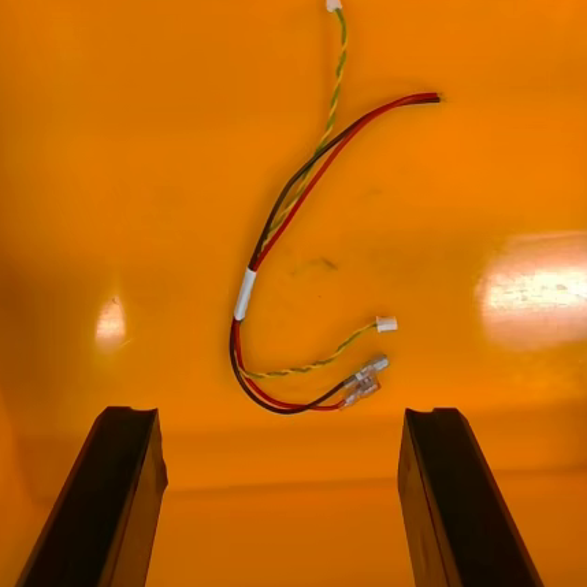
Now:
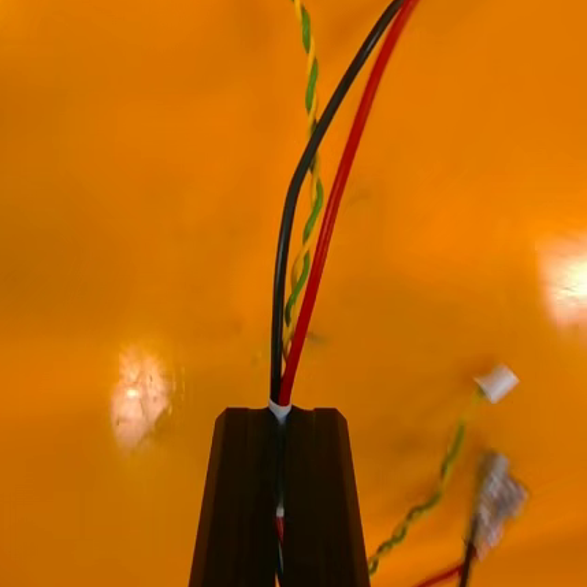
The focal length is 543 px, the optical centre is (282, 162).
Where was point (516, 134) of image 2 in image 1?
[470, 174]
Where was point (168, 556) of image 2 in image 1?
[214, 382]
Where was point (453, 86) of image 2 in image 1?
[442, 142]
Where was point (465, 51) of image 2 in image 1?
[452, 125]
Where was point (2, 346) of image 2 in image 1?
[156, 238]
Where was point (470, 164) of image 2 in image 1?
[441, 186]
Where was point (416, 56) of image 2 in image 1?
[426, 123]
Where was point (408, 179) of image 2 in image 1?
[406, 187]
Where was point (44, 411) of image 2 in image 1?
[168, 280]
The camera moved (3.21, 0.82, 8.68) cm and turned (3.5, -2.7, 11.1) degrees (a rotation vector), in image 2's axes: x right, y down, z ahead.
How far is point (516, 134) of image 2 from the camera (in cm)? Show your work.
Match in image 1: (470, 174)
Lens distortion: small
With the camera's turn undone = (470, 174) rotated by (-3.5, 2.7, -11.1) degrees = (501, 168)
Parallax in y = 168 − 134 = 34 px
Pixels from centre = 168 − 162 = 6 px
Depth = (focal length × move down − pixels from centre × move ahead) / parallax = (543 × 0.82 − 6 × 8.68) / 34 = (445.26 − 52.08) / 34 = 393.18 / 34 = 11.6 cm
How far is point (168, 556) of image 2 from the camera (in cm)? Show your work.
Match in image 1: (214, 382)
Lens distortion: too large to triangulate
Depth by eye ≈ 14.2 cm
